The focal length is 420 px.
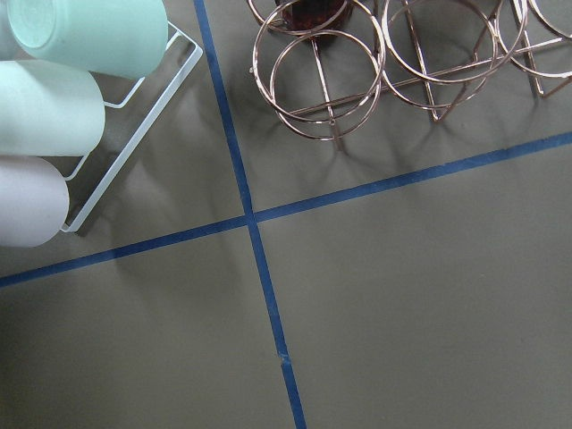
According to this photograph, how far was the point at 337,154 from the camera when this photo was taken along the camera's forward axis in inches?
15.16

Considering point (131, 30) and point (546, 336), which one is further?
point (546, 336)

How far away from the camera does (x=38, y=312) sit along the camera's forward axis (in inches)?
17.19

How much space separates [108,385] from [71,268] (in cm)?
12.6

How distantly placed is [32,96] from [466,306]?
37.6cm

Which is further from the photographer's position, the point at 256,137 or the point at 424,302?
the point at 256,137

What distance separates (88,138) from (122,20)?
0.09 meters

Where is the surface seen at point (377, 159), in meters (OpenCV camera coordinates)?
(0.083, -0.052, 0.379)

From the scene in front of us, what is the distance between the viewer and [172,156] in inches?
16.24

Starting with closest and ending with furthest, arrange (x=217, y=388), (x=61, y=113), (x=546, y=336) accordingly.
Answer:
(x=61, y=113)
(x=546, y=336)
(x=217, y=388)

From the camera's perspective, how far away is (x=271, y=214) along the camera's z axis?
15.57 inches

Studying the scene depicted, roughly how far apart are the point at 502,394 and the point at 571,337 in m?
0.08

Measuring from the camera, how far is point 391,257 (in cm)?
37.6

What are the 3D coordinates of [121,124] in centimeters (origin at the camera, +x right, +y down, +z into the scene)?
(-16.6, -9.3, 42.1)

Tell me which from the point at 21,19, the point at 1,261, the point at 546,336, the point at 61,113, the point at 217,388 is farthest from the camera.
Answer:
the point at 1,261

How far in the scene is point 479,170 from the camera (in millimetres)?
364

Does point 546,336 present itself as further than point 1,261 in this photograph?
No

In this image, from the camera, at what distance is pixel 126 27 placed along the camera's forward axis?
28.8 cm

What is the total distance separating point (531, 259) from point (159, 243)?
1.121ft

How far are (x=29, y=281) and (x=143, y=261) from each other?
133mm

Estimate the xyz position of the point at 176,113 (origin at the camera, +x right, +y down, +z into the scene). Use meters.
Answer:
(-0.109, -0.103, 0.412)

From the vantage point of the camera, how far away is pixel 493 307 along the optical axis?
1.185ft

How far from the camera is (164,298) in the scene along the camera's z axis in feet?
1.36
